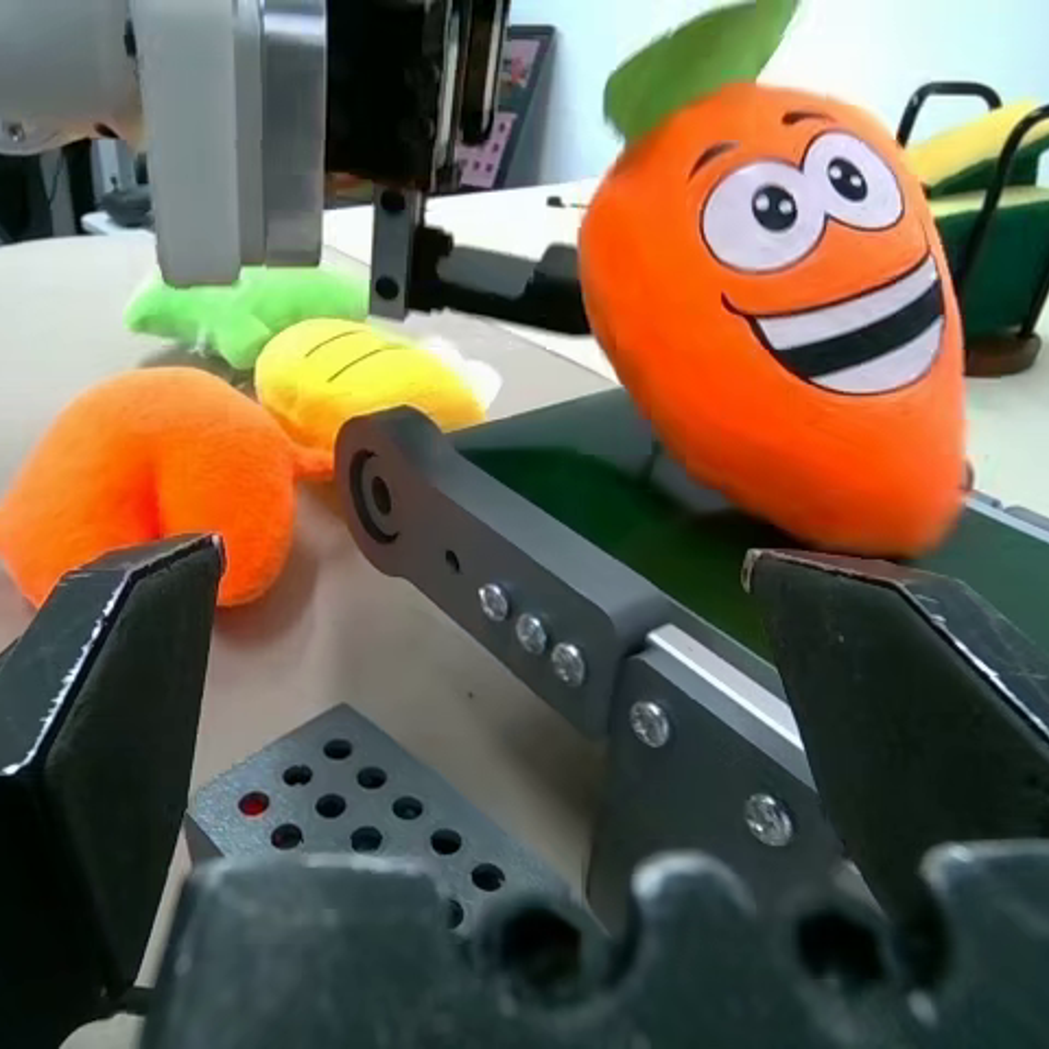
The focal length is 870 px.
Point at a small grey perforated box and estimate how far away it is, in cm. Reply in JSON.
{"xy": [333, 787], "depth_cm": 16.8}
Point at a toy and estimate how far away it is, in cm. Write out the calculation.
Pixel: (770, 296)
Edge pixels: (643, 52), (918, 552)
Size in pixels = √((918 − 643)² + (552 − 52)²) = 571 px
Actual size ≈ 11.6 cm
Distance = focal length × actual size ÷ size in pixels = 870 × 11.6 ÷ 571 = 17.7 cm
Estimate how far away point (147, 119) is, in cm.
13.6
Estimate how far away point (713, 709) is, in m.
0.14
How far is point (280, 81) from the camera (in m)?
0.13
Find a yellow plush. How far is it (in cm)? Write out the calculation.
Pixel: (326, 372)
Edge pixels: (256, 385), (479, 385)
Size in pixels = 479 − 256 = 223 px
Actual size ≈ 8.6 cm
Distance = focal length × actual size ÷ size in pixels = 870 × 8.6 ÷ 223 = 33.6 cm
